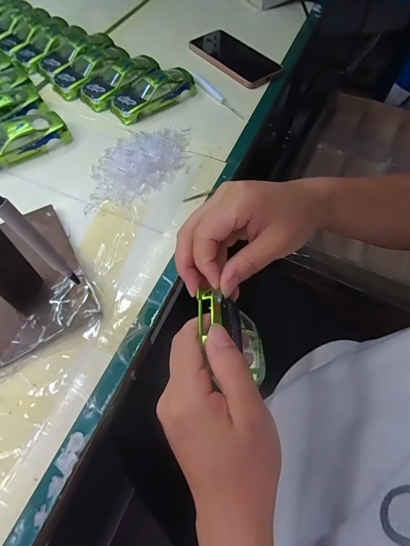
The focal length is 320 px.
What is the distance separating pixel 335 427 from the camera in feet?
1.077

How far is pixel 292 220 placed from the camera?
0.214m

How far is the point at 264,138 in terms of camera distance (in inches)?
42.55

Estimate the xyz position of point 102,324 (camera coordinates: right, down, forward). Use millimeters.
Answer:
(-95, 46, 293)

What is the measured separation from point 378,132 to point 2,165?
75.4cm

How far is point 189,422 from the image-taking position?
6.57 inches

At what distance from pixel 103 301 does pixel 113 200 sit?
0.129m

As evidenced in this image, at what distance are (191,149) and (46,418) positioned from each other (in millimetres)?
341

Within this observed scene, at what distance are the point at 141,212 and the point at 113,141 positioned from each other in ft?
0.418

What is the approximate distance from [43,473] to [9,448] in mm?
34

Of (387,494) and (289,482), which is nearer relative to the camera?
(387,494)

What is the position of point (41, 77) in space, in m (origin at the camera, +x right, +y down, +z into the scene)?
(-0.261, -0.313, 0.475)

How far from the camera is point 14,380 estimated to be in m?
0.272

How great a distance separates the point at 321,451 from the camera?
32.5 cm

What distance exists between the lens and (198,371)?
0.180 metres

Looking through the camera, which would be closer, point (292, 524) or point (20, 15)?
point (292, 524)

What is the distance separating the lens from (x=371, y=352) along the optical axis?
0.334 metres

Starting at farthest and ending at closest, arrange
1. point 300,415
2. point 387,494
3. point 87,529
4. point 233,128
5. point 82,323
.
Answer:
point 87,529
point 233,128
point 300,415
point 82,323
point 387,494

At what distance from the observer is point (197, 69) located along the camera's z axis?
51.5 centimetres

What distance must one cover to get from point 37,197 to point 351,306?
0.560 meters

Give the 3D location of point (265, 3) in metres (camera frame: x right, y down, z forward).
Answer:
(0.119, -0.537, 0.607)

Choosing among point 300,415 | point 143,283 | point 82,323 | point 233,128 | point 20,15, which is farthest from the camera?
point 20,15

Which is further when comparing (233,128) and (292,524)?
(233,128)
